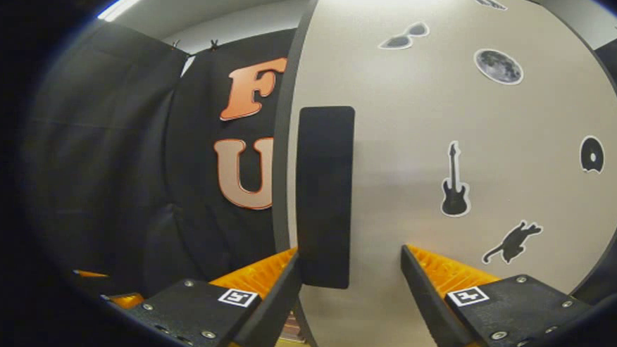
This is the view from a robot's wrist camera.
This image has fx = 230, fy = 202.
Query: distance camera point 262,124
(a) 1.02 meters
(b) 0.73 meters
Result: (b) 0.73 meters
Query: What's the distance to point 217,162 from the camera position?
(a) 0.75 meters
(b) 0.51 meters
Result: (a) 0.75 meters
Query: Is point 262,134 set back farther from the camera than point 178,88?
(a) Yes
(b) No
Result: (b) No
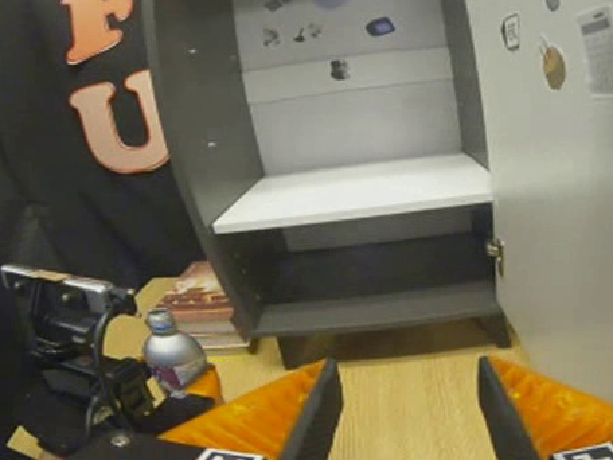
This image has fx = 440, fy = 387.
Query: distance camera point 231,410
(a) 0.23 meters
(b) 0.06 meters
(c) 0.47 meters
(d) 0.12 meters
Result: (d) 0.12 meters
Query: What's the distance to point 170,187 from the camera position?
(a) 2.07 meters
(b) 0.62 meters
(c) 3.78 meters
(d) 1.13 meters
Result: (d) 1.13 meters
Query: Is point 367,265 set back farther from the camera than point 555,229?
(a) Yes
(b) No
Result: (a) Yes
